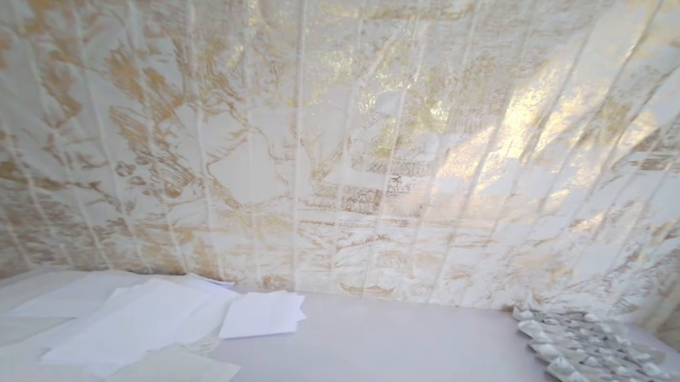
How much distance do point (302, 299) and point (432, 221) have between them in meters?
0.305

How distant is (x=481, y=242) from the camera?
0.422 m

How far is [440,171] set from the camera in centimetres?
37.4

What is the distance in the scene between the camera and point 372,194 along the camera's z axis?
403 mm

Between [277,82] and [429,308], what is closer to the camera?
[277,82]

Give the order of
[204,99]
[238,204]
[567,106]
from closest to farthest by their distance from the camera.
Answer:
1. [567,106]
2. [204,99]
3. [238,204]

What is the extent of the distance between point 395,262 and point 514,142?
31.7 centimetres

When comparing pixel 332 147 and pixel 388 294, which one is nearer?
pixel 332 147

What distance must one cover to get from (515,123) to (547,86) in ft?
0.206

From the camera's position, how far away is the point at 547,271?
0.436 m

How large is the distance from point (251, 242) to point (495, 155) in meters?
0.425

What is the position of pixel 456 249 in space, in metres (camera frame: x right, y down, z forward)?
(0.208, 0.138, 0.434)

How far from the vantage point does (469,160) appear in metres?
0.363

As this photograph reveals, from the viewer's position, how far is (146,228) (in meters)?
0.505

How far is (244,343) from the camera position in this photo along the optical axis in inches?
14.76

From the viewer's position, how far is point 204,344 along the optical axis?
376 mm

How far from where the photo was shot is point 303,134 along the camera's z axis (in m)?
0.396

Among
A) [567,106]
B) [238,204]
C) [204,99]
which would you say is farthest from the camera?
[238,204]

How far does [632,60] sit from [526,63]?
13.2cm

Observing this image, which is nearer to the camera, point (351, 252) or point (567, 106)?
point (567, 106)

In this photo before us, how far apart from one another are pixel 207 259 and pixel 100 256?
19.5 cm

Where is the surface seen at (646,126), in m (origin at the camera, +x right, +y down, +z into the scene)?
(0.445, -0.129, 0.334)

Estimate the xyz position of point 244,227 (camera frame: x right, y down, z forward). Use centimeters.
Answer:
(-15.0, 8.2, 46.7)
